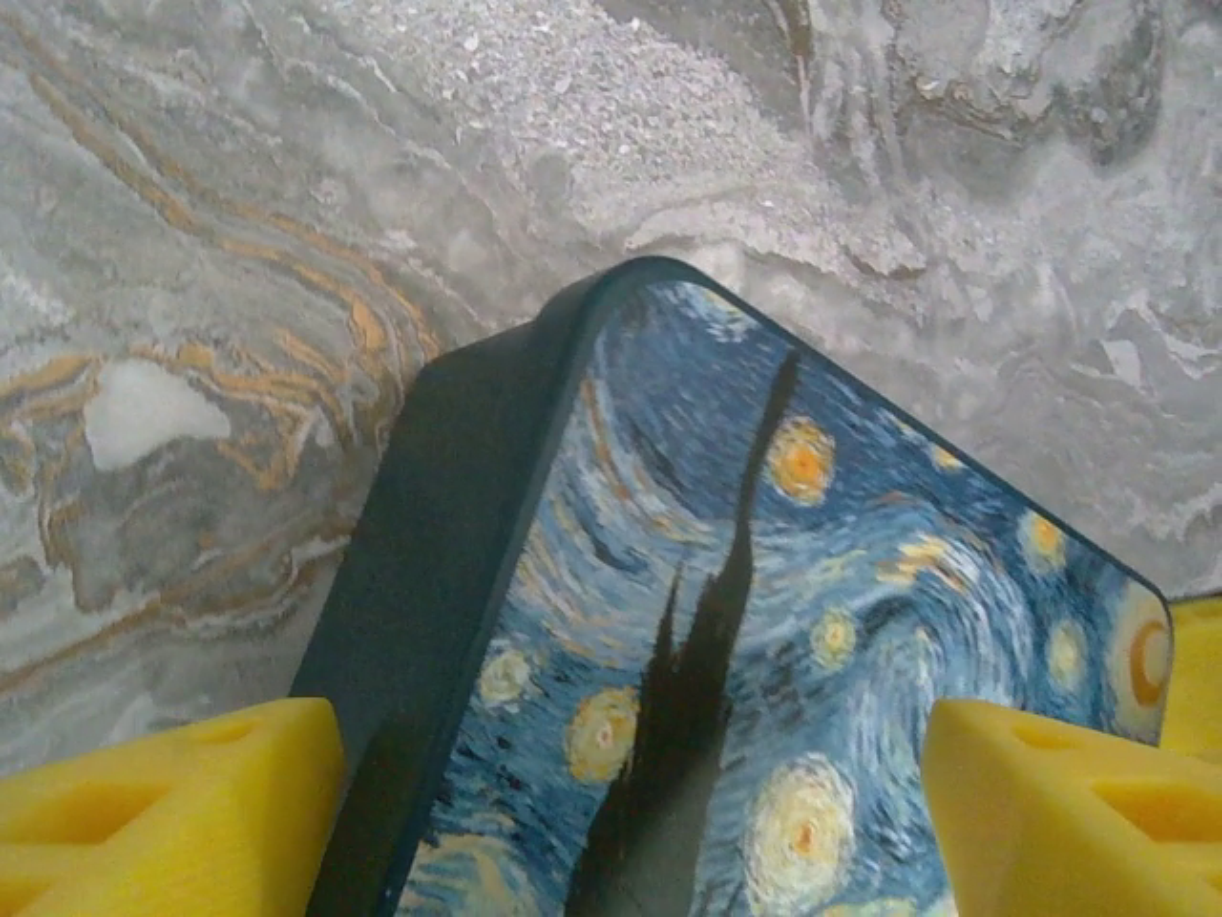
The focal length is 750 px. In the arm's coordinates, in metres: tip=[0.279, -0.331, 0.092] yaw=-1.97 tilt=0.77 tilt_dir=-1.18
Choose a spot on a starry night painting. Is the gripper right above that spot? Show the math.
Starry night painting: pixel (760, 572)
Spot straight below the gripper: (629, 741)
Error right in the picture ≈ 0.021 m
Error up in the picture ≈ 0.020 m
Picture right, in the arm's axes = (cos(yaw), sin(yaw)) = (cos(-1.97), sin(-1.97)) = (-0.389, -0.921)
Picture up, in the arm's axes = (-sin(yaw), cos(yaw)) = (0.921, -0.389)
Move = error right * picture right + error up * picture up = 0.021 * (-0.389, -0.921) + 0.020 * (0.921, -0.389) = (0.010, -0.027) m
Target = tip + move = (0.279, -0.331) + (0.010, -0.027) = (0.289, -0.358) m
Length of the move = sqrt(0.010^2 + (-0.027)^2) = 0.029 m
Lined up (within 0.02 m)? 0.029 >= 0.02, so no
